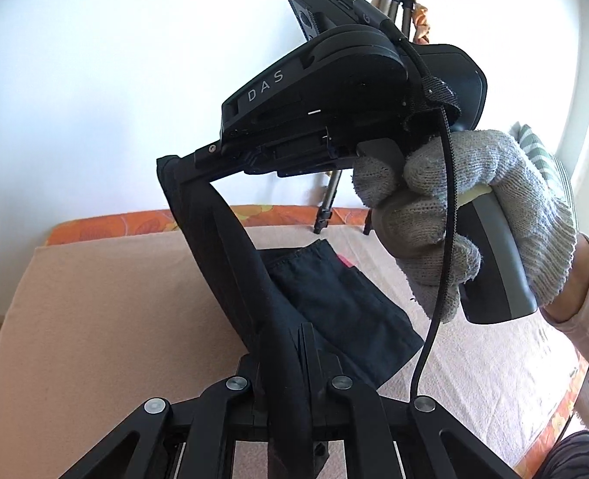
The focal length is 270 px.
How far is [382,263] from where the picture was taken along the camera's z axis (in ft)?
1.55

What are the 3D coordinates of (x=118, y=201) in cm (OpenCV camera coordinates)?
(-39.5, -9.5, 50.6)

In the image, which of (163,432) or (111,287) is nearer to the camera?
(163,432)

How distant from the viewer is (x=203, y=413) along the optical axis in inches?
2.44

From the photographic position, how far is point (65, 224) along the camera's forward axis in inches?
19.15

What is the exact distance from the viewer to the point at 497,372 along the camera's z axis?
0.966 feet

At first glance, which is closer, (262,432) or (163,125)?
(262,432)

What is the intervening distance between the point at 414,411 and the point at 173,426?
0.07 metres

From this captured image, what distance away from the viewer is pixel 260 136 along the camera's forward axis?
12.7 cm

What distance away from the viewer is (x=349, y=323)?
12.35 inches

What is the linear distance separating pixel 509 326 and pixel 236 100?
0.58m

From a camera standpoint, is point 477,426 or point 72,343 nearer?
point 477,426

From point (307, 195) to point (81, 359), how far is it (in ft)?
1.76

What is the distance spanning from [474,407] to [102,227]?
78.5cm

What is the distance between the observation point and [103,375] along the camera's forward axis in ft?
0.80

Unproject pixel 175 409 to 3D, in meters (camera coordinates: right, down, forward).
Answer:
(-0.039, 0.054, 0.068)

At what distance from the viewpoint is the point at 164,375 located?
0.27 m

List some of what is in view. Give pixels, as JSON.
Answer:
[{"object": "tripod", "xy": [407, 21]}, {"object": "pants", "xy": [232, 251]}]
